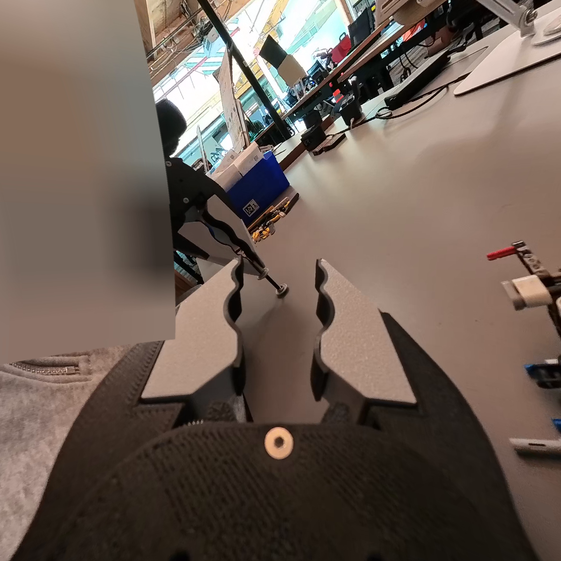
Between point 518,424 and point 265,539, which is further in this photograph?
point 518,424

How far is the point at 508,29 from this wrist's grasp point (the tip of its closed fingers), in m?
0.658

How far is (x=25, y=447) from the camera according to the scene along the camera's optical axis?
0.173 metres

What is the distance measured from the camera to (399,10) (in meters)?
0.351

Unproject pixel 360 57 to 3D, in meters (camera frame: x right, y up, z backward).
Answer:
(0.668, 1.865, -1.968)

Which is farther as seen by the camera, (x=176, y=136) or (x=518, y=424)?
(x=176, y=136)

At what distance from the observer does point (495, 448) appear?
10.6 centimetres

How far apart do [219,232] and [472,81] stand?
1.487 feet

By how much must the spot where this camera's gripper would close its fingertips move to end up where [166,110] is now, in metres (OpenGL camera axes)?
(-0.084, 0.111, -0.020)

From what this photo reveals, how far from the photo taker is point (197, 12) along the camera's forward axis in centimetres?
469.2

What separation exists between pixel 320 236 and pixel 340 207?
0.218 ft

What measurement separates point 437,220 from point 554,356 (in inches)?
5.62

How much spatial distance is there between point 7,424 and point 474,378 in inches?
12.43

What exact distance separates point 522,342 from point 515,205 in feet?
0.389

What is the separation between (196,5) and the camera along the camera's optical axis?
4676 mm

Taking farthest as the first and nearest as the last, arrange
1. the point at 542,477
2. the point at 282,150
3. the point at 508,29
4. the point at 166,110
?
1. the point at 282,150
2. the point at 508,29
3. the point at 166,110
4. the point at 542,477

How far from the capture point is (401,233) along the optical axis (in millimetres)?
243

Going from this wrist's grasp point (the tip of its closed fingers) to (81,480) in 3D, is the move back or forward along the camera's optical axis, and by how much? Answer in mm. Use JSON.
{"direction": "back", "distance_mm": 105}

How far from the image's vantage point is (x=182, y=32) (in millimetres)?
4927

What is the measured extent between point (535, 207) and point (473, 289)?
0.081 m

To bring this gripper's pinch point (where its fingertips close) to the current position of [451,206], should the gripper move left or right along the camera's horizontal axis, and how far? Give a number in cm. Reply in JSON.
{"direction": "right", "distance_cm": 16.2}

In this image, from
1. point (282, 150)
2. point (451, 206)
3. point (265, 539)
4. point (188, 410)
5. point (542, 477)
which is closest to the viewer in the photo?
point (265, 539)

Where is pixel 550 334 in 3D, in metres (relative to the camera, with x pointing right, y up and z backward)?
(0.137, -0.028, -0.120)

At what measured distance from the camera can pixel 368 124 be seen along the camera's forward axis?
0.580m

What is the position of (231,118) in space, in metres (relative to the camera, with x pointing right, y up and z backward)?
(-0.277, 0.913, -1.327)

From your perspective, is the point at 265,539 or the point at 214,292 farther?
the point at 214,292

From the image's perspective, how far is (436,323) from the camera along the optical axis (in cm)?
16.0
